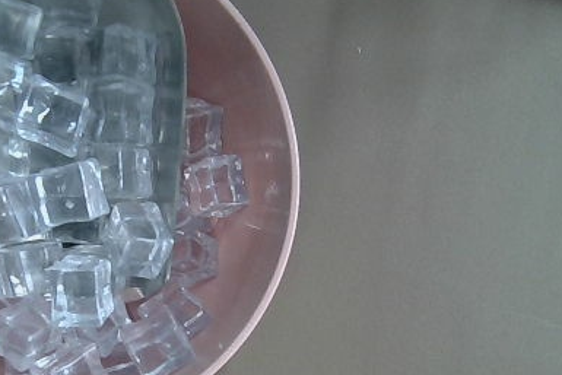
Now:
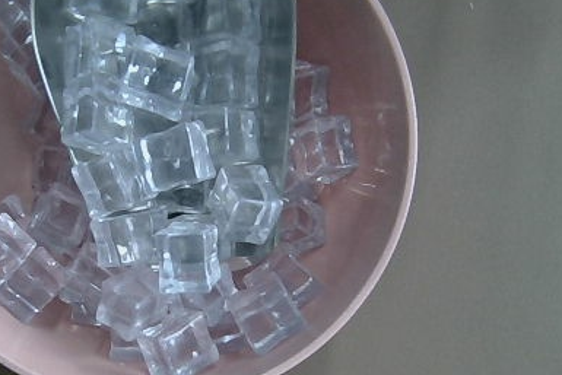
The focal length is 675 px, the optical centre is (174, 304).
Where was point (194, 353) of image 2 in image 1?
out of view
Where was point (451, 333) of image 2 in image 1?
[336, 358]
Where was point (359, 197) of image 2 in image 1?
[250, 230]
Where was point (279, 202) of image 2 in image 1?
[170, 240]
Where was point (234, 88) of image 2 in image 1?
[128, 127]
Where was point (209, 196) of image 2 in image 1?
[103, 230]
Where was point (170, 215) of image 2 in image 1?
[65, 245]
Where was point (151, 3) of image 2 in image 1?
[49, 38]
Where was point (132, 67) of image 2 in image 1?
[26, 105]
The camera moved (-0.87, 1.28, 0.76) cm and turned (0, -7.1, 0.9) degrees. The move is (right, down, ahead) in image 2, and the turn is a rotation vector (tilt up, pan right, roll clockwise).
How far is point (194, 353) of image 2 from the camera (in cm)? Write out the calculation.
In image 1: out of view, so can't triangulate
Depth ~ 27.0 cm
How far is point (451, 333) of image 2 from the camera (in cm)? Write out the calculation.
In image 1: (336, 358)
Lens distortion: small
Corrected for the turn = (336, 358) rotated by (0, 7.1, -0.9) degrees = (429, 357)
Disparity in y = 357 - 333 = 24 px
Pixels from centre = 357 - 304 = 53 px
Depth = (focal length * move down - pixels from centre * move ahead) / disparity = (675 * 1.28 - 53 * 0.76) / 24 = (864 - 40.28) / 24 = 823.72 / 24 = 34.3 cm
